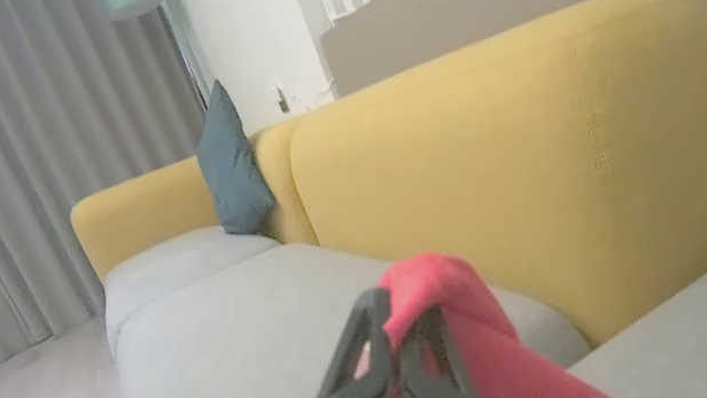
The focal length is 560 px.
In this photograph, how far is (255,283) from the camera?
1.266m

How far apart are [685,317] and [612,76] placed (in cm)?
29.4

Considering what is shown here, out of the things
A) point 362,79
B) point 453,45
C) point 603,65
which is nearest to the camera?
point 603,65

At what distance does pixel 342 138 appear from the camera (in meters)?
1.254

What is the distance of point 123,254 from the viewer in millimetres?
2714

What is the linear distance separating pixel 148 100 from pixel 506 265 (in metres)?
3.284

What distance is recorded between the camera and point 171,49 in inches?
146.81

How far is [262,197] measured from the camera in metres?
1.862

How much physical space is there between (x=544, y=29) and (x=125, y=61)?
11.098ft

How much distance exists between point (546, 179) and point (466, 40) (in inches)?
25.06

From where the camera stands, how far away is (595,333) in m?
0.722

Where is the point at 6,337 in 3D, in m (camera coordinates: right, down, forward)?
(-2.022, 0.813, 3.307)

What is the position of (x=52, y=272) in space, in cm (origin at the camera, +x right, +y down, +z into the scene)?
(-179.0, 44.3, 341.8)

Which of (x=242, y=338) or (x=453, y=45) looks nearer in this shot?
(x=242, y=338)

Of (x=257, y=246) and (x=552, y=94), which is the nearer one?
(x=552, y=94)

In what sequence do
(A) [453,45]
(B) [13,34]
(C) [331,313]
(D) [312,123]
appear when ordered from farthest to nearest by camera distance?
(B) [13,34] → (D) [312,123] → (A) [453,45] → (C) [331,313]

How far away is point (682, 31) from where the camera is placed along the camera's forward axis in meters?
0.676

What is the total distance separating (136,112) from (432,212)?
121.39 inches

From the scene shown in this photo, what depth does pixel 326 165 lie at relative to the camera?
139.1 centimetres

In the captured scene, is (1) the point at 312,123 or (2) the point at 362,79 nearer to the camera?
(1) the point at 312,123

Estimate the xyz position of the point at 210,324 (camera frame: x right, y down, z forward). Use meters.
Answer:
(-0.272, 0.241, 1.075)

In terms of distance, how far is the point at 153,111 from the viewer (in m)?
3.677

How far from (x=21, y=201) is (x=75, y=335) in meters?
0.850
